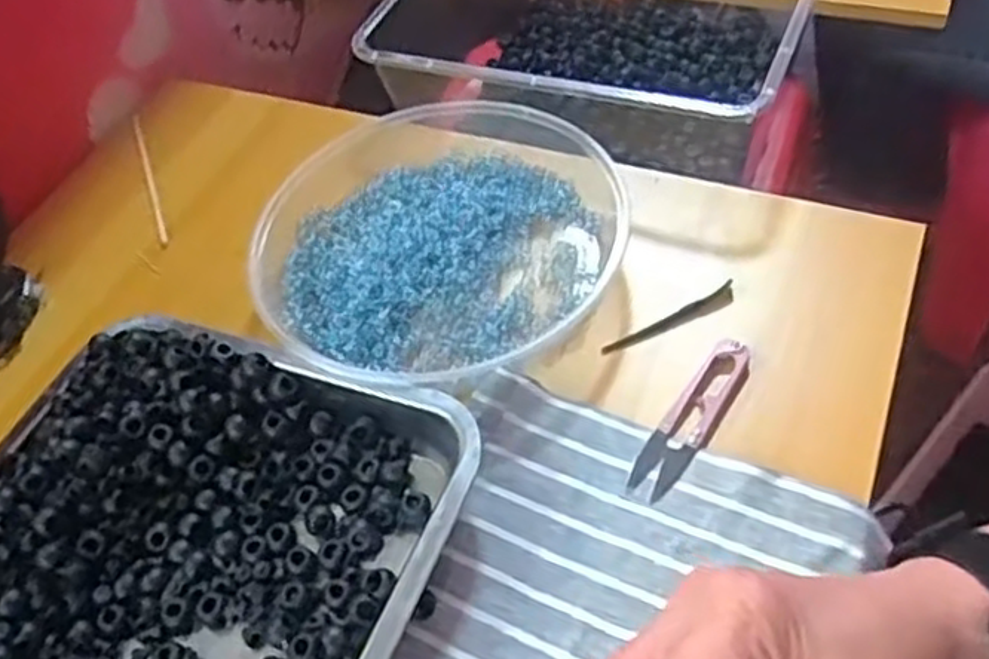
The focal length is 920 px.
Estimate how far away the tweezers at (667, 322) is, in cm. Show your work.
Edge pixels: (601, 354), (733, 282)
Actual span parallel to the image plane ≈ 8.6 cm
Apparent span = √((733 − 601)² + (354 − 282)²) = 150 px
Distance = focal length × actual span / apparent span = 920 × 8.6 / 150 = 52.7 cm
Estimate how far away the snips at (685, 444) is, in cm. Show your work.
Edge pixels: (742, 343), (633, 492)
Actual span parallel to the image plane ≈ 9.6 cm
Apparent span = √((742 − 633)² + (492 − 343)²) = 185 px
Distance = focal length × actual span / apparent span = 920 × 9.6 / 185 = 47.7 cm
